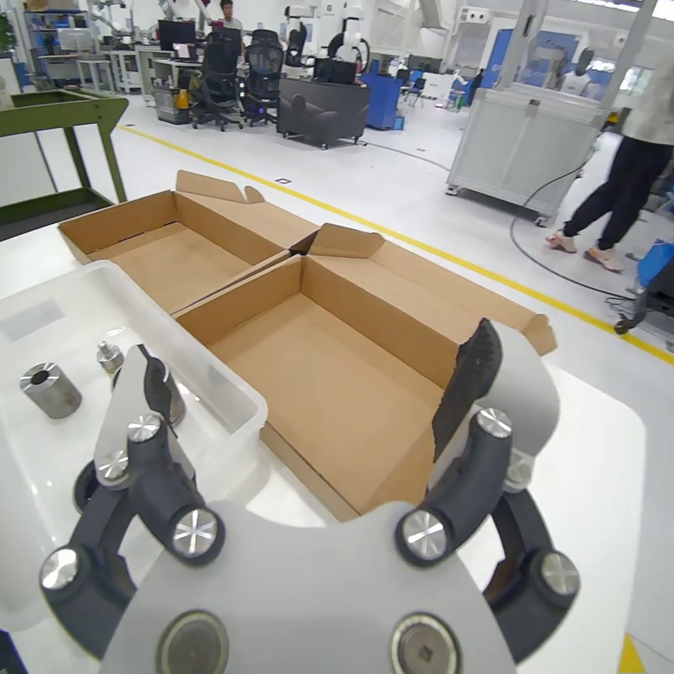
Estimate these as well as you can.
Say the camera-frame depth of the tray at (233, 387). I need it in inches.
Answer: Around 10 in.
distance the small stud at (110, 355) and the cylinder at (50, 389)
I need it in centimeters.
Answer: It comes to 6 cm.
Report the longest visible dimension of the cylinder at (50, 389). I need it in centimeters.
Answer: About 6 cm.
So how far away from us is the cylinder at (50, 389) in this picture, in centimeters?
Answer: About 29 cm from the camera.
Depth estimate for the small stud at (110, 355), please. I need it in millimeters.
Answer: Its depth is about 326 mm.
